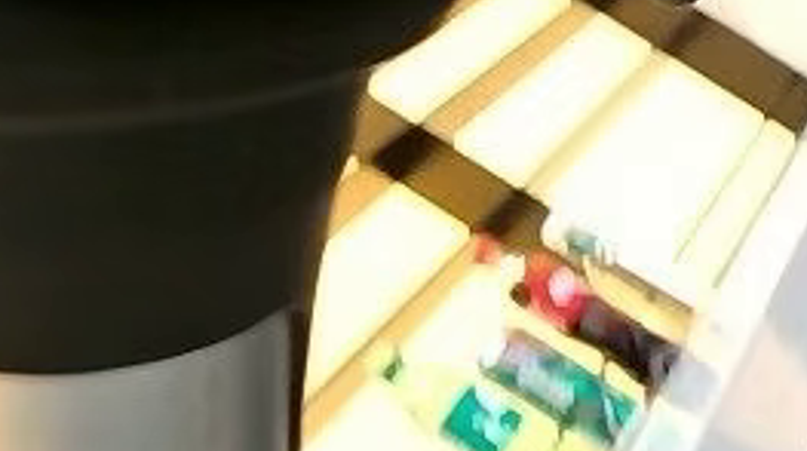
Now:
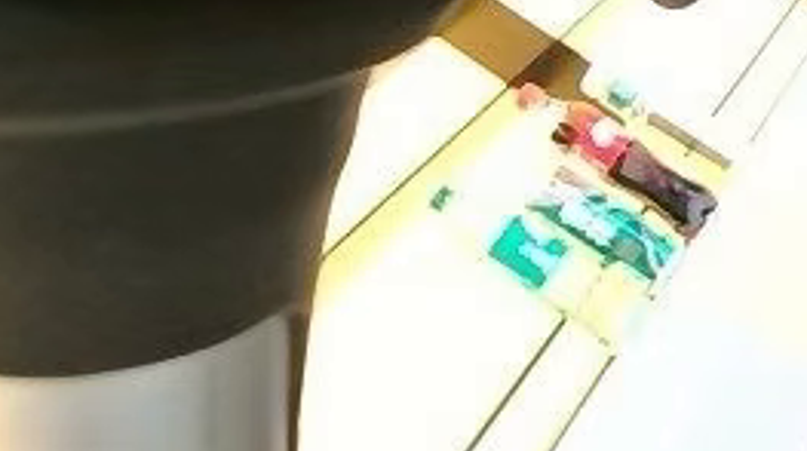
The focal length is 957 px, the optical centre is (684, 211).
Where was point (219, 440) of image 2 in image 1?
on the gripper
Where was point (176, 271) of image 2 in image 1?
on the gripper
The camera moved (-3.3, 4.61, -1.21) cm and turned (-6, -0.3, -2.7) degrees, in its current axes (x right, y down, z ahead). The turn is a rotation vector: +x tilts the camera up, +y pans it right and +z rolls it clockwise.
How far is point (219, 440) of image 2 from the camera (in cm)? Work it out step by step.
Match in image 1: it moves with the camera, so can't triangulate
Estimated depth ~ 6.7 cm
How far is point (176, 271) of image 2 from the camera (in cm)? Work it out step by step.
Match in image 1: it moves with the camera, so can't triangulate
Estimated depth ~ 6.0 cm
